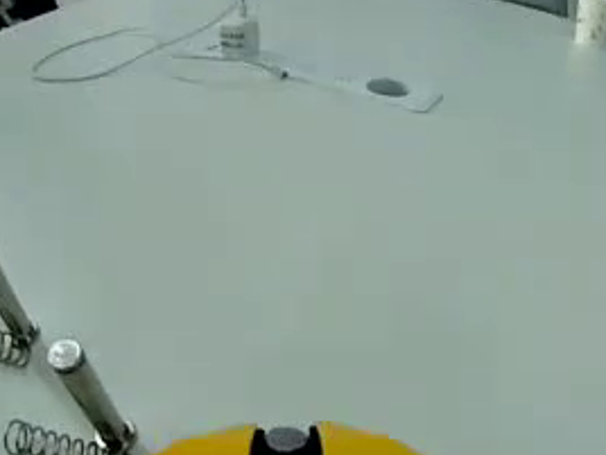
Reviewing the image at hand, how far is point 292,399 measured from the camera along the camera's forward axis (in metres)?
0.183

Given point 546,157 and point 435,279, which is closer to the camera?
point 435,279

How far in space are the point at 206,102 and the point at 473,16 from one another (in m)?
0.519

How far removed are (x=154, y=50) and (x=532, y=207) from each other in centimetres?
44.0

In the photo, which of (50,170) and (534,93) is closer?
(50,170)

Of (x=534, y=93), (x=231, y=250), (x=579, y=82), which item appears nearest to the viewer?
(x=231, y=250)

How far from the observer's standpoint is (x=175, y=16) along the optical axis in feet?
2.094

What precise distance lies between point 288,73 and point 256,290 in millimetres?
283

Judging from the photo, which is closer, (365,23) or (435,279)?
(435,279)

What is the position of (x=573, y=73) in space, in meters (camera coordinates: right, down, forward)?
(0.340, -0.187, 0.505)

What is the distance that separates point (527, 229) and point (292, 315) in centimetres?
15.6

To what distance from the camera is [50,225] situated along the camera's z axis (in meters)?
0.264

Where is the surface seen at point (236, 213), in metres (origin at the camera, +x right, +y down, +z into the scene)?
(-0.039, -0.008, 0.277)

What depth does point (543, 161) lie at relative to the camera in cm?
33.2

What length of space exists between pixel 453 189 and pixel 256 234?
13.2 cm

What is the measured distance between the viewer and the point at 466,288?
9.11 inches

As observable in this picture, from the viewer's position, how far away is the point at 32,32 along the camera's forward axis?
63.7 cm

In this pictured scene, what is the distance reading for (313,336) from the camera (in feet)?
0.687

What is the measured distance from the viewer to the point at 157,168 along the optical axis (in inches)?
12.41

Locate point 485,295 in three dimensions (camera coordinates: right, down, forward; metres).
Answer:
(0.092, 0.035, 0.228)

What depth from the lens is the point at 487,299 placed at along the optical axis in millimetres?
225

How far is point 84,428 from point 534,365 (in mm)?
195

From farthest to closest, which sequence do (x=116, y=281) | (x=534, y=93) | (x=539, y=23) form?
(x=539, y=23), (x=534, y=93), (x=116, y=281)
